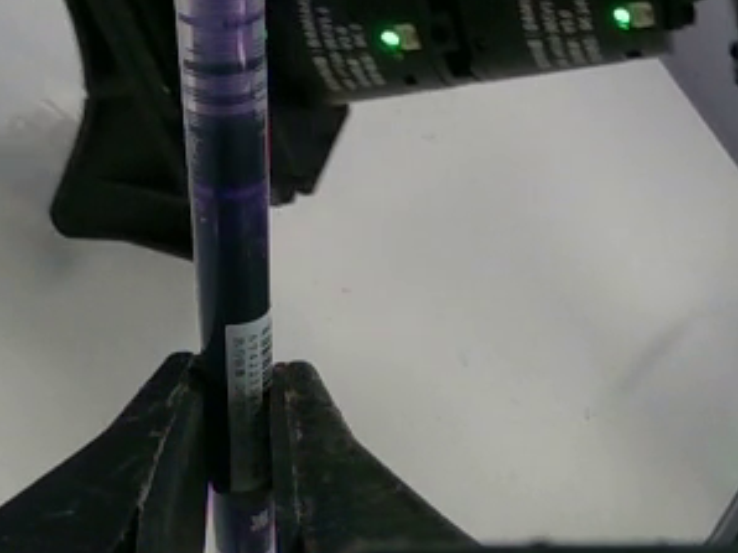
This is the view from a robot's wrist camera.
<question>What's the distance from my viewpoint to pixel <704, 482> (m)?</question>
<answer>0.504 meters</answer>
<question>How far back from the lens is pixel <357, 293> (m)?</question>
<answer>0.412 meters</answer>
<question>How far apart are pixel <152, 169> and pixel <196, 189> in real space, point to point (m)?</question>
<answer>0.181 meters</answer>
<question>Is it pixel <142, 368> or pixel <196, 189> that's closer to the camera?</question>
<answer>pixel <196, 189></answer>
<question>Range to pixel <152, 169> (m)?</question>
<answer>0.287 meters</answer>
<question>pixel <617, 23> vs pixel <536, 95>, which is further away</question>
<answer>pixel <536, 95></answer>
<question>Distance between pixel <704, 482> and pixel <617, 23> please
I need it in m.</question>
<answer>0.332 meters</answer>
